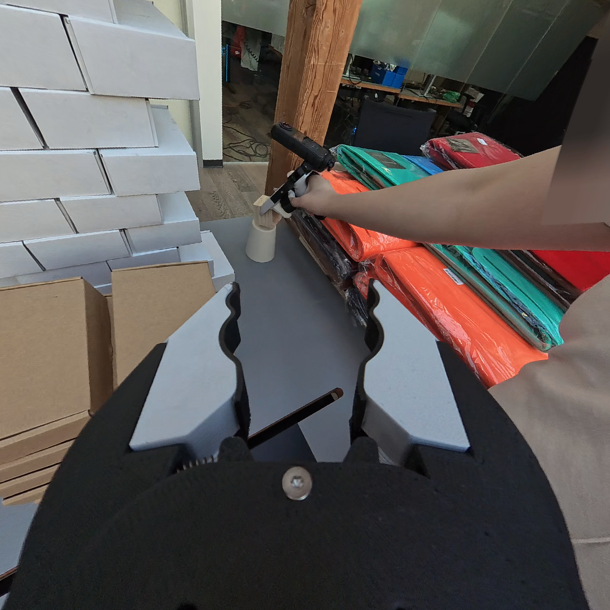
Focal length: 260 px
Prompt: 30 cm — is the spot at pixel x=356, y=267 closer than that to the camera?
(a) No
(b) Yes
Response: (a)

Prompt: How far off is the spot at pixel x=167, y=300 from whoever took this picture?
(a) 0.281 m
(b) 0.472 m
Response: (a)

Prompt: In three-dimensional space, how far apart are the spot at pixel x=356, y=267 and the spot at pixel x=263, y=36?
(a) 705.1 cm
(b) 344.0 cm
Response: (b)

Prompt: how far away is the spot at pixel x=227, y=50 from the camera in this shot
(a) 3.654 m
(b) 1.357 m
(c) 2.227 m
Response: (a)

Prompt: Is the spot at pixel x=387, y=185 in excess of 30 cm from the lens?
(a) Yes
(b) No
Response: (a)

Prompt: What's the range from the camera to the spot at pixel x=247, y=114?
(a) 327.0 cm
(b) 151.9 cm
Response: (a)

